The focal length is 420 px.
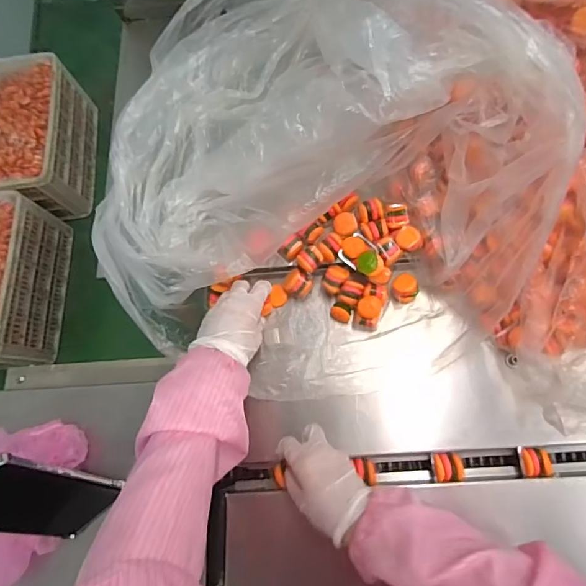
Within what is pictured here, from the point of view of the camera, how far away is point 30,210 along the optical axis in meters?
1.316

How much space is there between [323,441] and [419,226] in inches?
11.02

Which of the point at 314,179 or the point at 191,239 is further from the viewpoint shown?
the point at 191,239

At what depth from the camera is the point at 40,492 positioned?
0.428 m

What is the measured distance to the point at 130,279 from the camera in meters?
0.523

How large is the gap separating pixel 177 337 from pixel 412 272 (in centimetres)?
32.1

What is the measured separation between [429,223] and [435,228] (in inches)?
0.39

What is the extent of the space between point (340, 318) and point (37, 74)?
1.407 m

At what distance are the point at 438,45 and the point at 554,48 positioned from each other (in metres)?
0.101

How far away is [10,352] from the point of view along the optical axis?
4.131ft

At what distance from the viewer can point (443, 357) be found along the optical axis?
51.2cm

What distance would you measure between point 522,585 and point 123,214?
20.32 inches

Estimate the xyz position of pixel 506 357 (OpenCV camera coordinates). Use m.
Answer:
(0.271, 0.080, 0.520)

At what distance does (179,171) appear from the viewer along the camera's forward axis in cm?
51.5

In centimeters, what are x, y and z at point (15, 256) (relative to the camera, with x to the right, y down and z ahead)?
(-78.6, -11.4, 127.4)

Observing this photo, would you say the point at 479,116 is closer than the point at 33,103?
Yes

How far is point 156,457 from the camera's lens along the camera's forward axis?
375 mm

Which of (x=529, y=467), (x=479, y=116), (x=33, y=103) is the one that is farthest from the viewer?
(x=33, y=103)

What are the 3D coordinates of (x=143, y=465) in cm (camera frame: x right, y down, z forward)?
(-12.0, 14.0, 37.1)

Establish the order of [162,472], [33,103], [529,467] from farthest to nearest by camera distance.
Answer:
[33,103]
[529,467]
[162,472]

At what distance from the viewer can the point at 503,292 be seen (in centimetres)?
49.1

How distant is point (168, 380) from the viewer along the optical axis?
416 mm

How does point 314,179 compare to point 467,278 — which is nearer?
point 314,179
